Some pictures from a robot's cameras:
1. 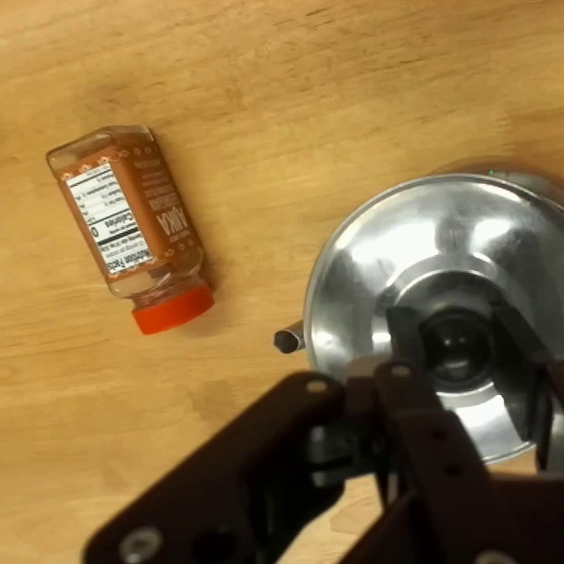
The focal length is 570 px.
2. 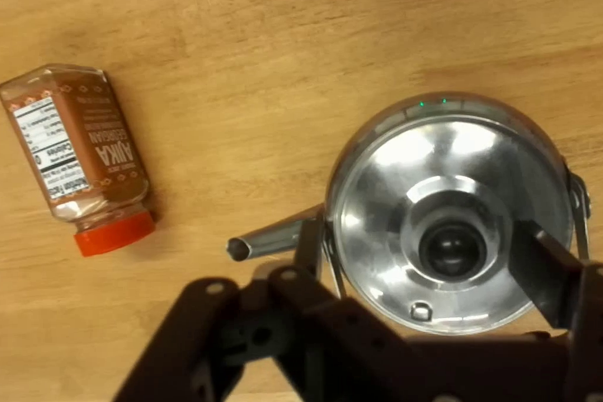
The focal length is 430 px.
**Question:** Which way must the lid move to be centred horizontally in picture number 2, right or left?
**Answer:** Left

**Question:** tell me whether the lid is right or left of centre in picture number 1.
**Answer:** Right

